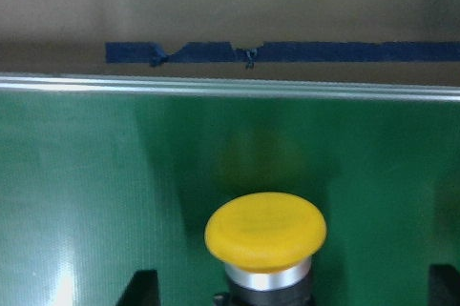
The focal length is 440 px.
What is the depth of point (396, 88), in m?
0.164
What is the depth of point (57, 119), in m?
0.146
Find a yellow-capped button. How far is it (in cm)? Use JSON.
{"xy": [262, 232], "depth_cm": 14.1}
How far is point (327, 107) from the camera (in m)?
0.153
